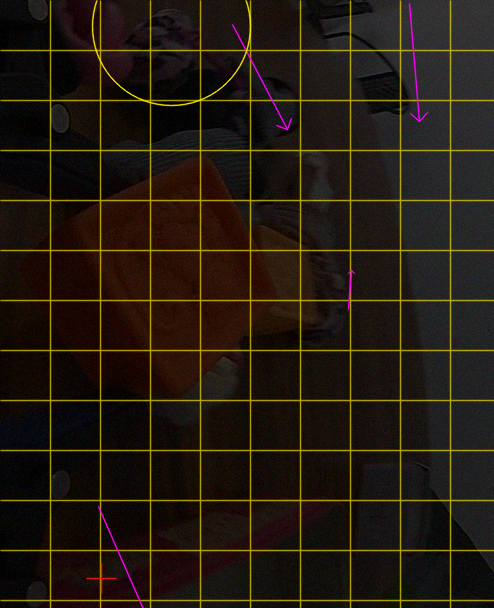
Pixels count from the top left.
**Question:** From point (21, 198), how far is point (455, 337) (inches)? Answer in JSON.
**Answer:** {"result_in": 73.4}

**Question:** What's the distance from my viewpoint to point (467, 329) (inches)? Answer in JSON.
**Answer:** {"result_in": 64.4}

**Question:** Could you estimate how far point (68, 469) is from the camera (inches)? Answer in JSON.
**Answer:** {"result_in": 3.1}

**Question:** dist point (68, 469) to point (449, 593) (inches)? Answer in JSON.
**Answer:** {"result_in": 81.0}

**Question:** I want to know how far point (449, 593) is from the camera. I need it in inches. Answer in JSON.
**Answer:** {"result_in": 51.4}

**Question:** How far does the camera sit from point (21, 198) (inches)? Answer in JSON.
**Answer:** {"result_in": 6.4}

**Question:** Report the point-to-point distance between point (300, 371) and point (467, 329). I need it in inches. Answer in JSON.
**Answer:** {"result_in": 64.3}

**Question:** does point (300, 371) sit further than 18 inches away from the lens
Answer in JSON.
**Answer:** {"result": false}

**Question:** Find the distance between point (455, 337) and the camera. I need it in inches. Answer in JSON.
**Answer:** {"result_in": 65.6}

